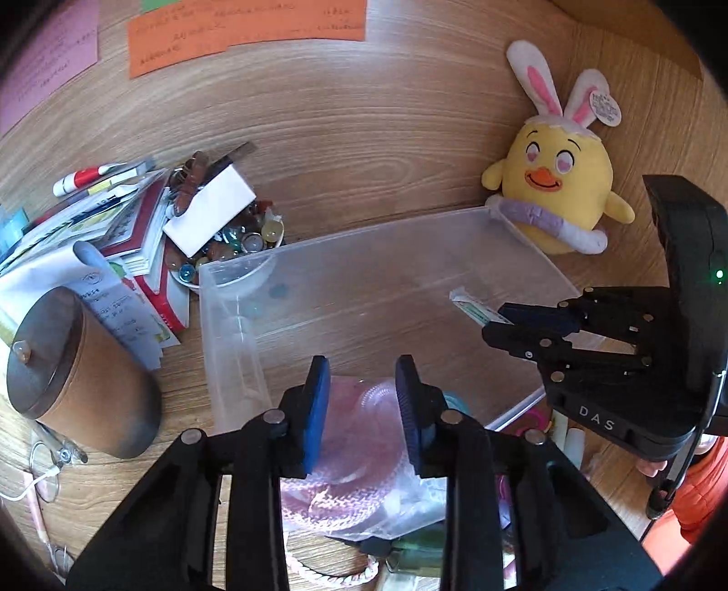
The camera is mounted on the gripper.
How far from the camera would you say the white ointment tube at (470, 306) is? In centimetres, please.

18.3 centimetres

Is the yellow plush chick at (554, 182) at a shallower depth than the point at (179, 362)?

no

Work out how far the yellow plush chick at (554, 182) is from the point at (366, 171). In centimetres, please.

21.6 centimetres

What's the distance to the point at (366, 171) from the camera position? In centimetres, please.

28.9 centimetres

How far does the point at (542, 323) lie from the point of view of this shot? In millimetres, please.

156 millimetres

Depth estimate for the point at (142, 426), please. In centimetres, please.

13.7 centimetres

